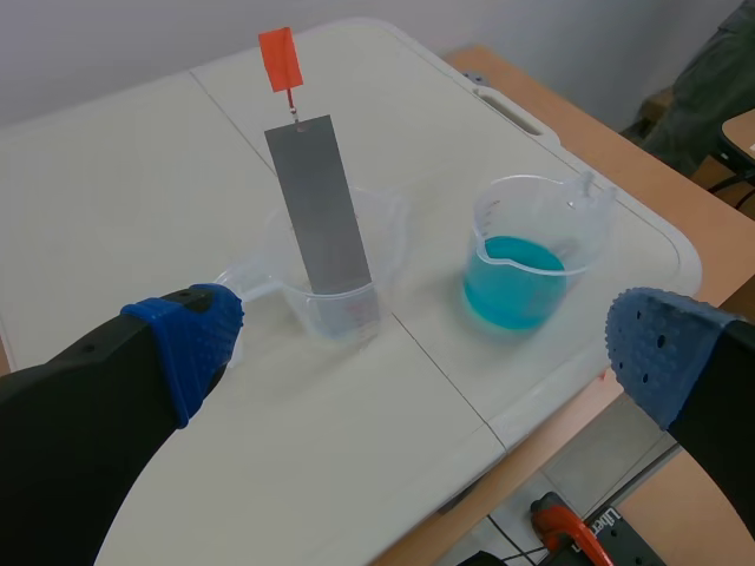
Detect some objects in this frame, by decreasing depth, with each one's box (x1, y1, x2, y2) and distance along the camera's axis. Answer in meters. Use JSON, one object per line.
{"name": "clear plastic beaker", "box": [216, 190, 408, 343], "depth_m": 0.473}
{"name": "blue liquid", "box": [464, 236, 567, 330], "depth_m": 0.377}

